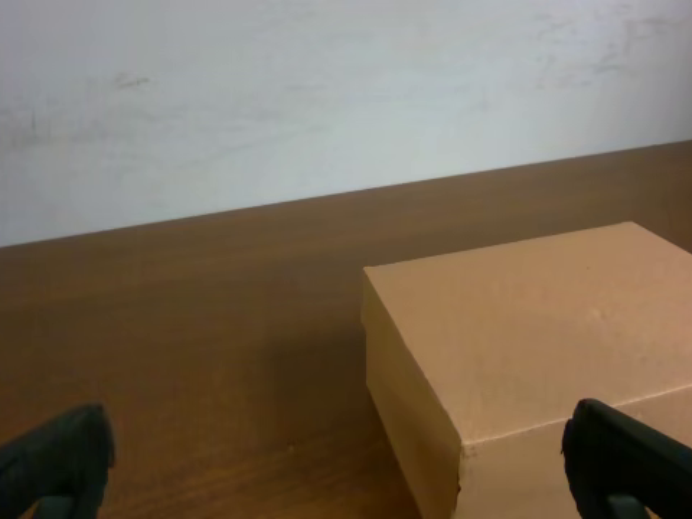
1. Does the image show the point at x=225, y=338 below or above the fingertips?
above
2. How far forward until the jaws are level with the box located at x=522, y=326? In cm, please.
12.3 cm
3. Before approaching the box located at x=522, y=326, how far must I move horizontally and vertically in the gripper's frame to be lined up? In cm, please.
right: 8.8 cm, down: 5.9 cm
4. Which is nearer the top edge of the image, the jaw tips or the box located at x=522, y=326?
the box located at x=522, y=326
